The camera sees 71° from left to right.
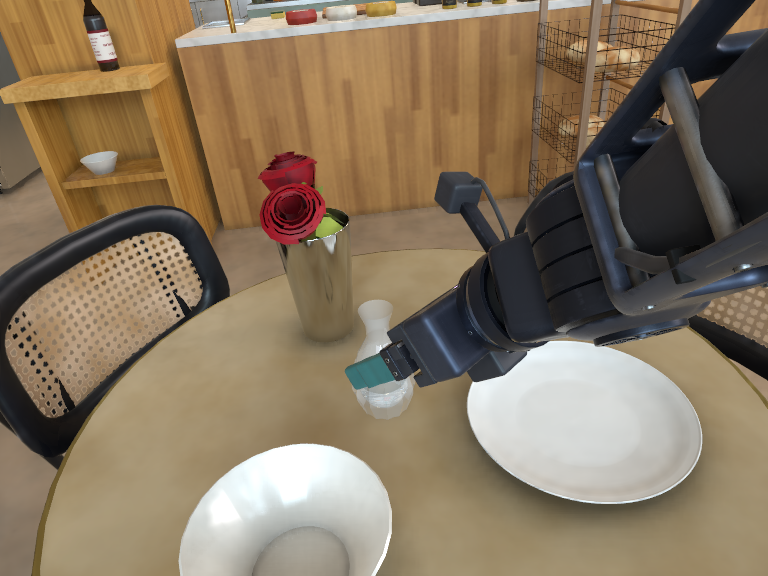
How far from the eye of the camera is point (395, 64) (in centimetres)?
241.6

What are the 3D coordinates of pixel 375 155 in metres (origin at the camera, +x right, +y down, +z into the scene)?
(-0.041, -0.647, 2.625)

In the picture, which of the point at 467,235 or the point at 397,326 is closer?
the point at 397,326

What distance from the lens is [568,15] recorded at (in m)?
2.372

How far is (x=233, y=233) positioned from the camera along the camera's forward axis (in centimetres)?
272.1

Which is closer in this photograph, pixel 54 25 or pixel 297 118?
pixel 54 25

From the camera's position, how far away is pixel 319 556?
15.92 inches

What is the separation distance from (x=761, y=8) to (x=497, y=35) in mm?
1207

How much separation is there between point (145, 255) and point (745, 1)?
906mm

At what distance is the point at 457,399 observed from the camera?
1.770 ft

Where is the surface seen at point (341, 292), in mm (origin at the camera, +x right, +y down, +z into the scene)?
(-48, 5, 605)

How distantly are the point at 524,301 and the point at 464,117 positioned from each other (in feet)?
7.916

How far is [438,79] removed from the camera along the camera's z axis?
8.088 feet

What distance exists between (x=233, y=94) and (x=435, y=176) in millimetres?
1028

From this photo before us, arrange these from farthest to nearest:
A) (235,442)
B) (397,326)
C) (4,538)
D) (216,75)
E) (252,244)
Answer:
(252,244) → (216,75) → (4,538) → (235,442) → (397,326)

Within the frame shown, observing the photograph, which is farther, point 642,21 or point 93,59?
point 642,21

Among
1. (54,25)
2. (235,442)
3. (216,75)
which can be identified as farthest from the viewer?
(216,75)

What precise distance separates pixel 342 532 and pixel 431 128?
2381mm

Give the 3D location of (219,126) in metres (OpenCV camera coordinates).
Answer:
(-0.762, -0.748, 2.490)

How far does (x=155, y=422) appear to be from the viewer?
1.797 feet

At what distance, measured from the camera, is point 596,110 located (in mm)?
2603

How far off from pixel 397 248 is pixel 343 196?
48.3cm

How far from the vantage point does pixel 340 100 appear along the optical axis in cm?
247.6
